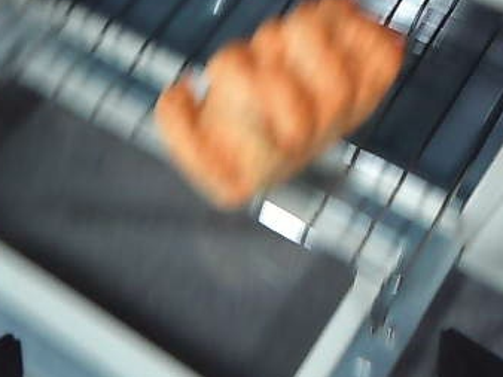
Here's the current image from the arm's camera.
[request] The bread — how wide is it in reality? Round it.
[reply] 5 centimetres
[request] I'd like the distance from the camera to the oven. Round it.
[reply] 34 centimetres
[request] What distance separates the bread from the camera? Round it.
[reply] 26 centimetres
[request] Along whichever side is longest, how long is the bread? Round it.
[reply] 10 centimetres
[request] Measure the bread @ (x=292, y=90) to the oven @ (x=225, y=344), straight line. Round it.
[reply] 15 centimetres
